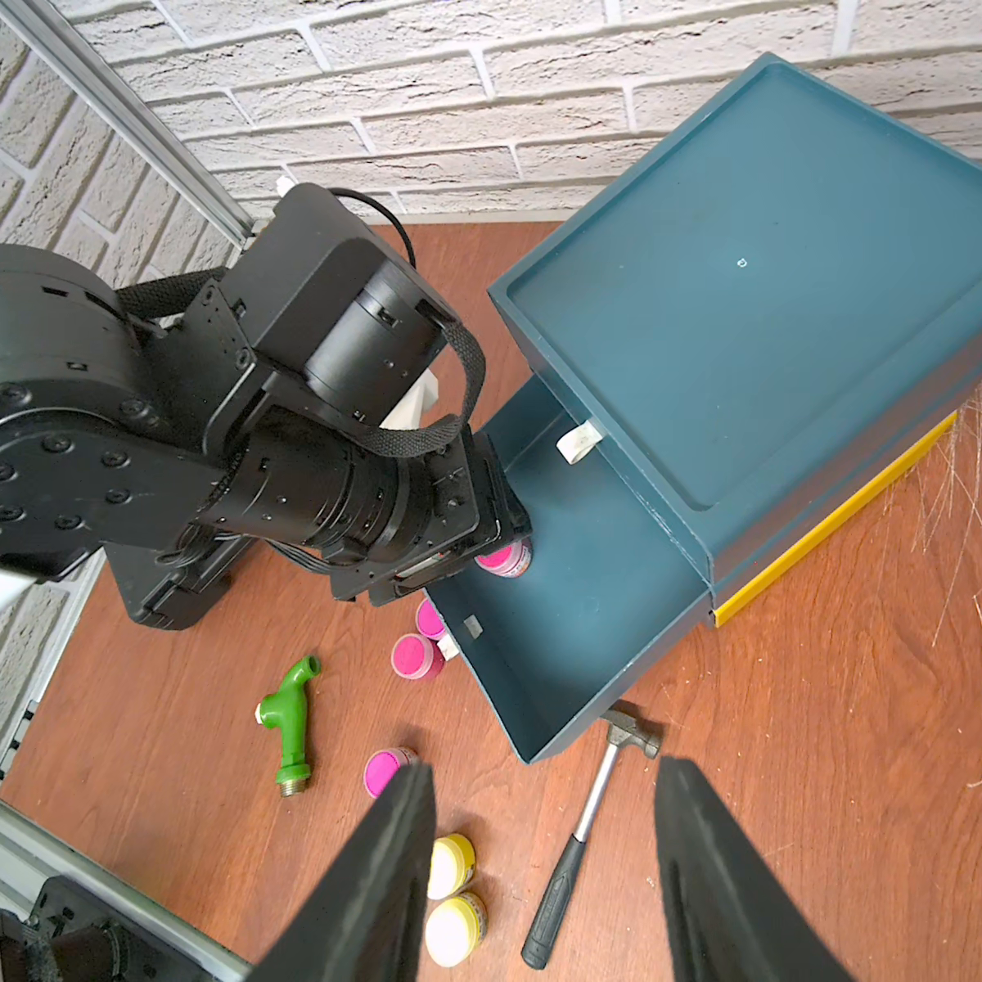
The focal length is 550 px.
- the hammer at <588, 817> left/right of gripper: Right
- wrist image vertical delta from the gripper's centerline to the hammer at <588, 817>: Down 29.0 centimetres
- depth to the hammer at <588, 817>: 39.5 centimetres
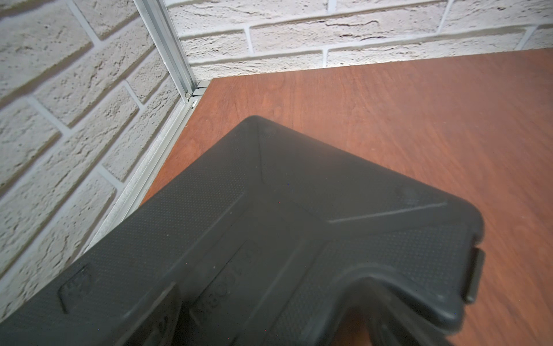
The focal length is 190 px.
- the shut black case at <298, 195> left/right of gripper: Right
- wrist image vertical delta from the gripper's centerline to the shut black case at <298, 195>: Up 2.0 centimetres
- depth to the shut black case at <298, 195>: 12.8 centimetres
